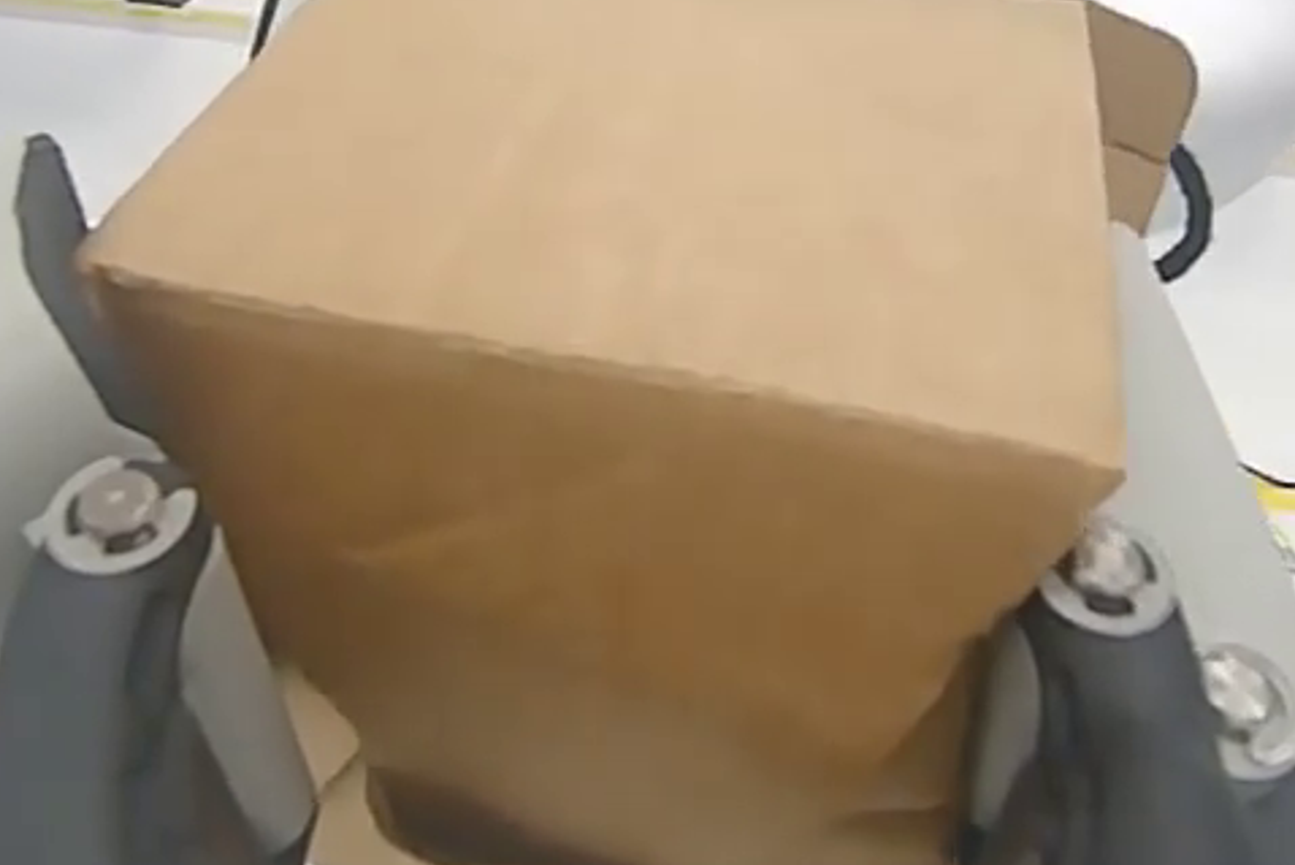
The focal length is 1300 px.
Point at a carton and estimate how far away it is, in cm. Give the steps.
Location: (616, 332)
Endpoints: (98, 229), (1035, 572)
Size in the image = √((1035 − 98)² + (572 − 229)²) = 998 px
True size ≈ 7.2 cm
Distance = focal length × true size / size in the image = 1300 × 7.2 / 998 = 9.4 cm
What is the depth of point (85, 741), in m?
0.074
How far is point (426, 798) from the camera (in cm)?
12.3
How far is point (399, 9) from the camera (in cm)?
11.4
